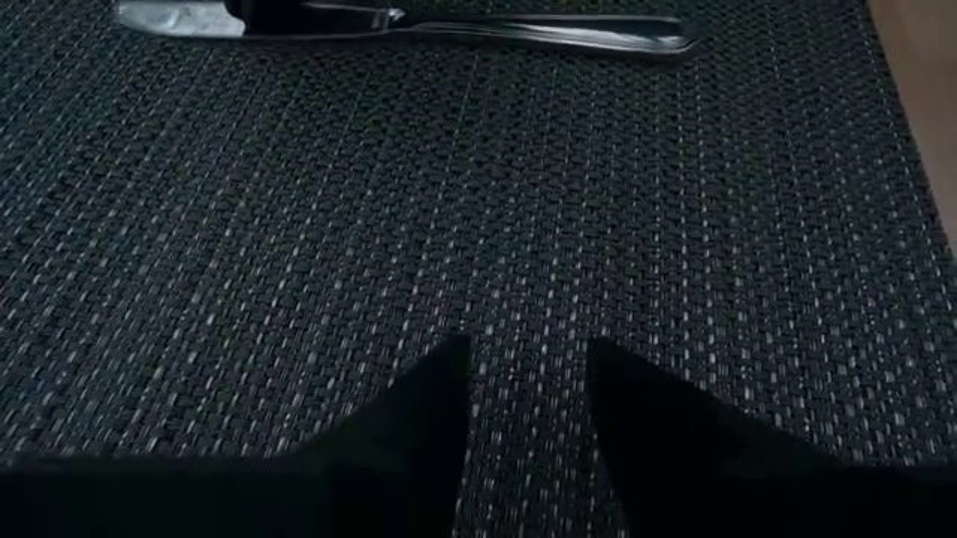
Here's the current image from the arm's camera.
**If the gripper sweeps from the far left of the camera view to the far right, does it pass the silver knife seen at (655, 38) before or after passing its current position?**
After.

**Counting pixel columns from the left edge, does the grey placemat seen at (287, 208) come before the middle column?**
Yes.

